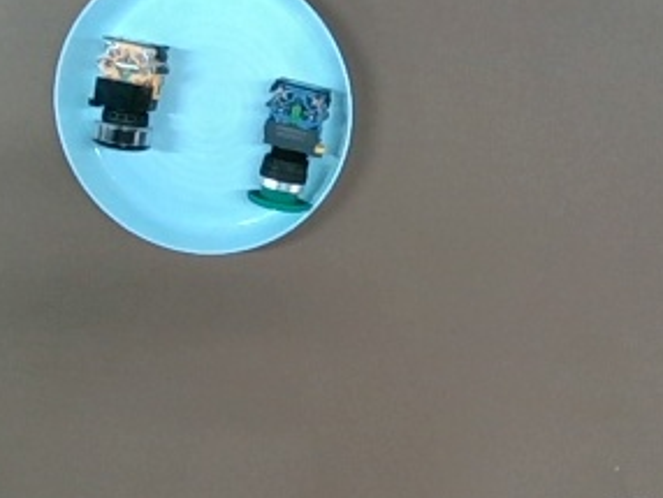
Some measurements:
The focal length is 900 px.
Q1. Which is farther away in this picture, the point at x=263, y=42 or the point at x=110, y=408?
A1. The point at x=110, y=408

Q2. What distance separates the point at x=423, y=385 from the camera? Use centimetres.
A2. Roughly 60.6 cm

Q3. For this image, determine the depth of the point at x=455, y=167. Use centimetres.
A3. Roughly 56.1 cm

Q4. Work out how far the point at x=455, y=167 is from the point at x=263, y=42. Use centimetres.
A4. Roughly 14.3 cm

